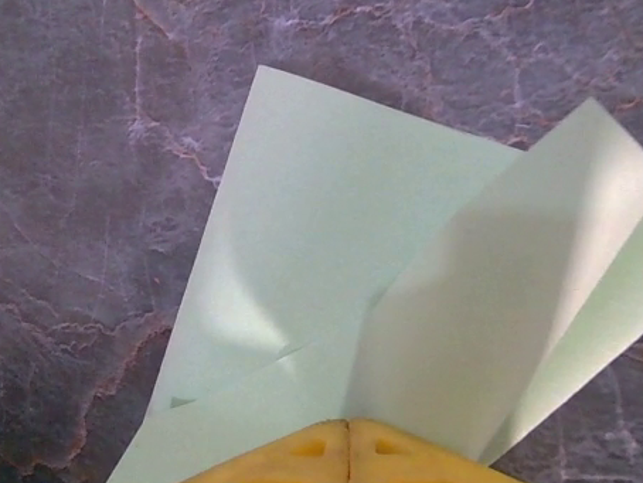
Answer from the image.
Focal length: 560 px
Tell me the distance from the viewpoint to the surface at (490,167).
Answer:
roughly 85 millimeters
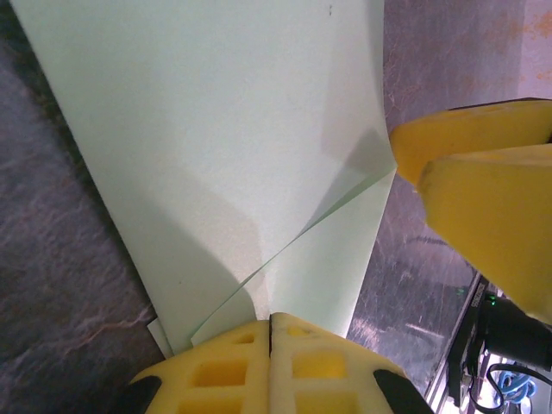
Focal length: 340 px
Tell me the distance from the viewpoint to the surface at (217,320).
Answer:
roughly 83 millimeters
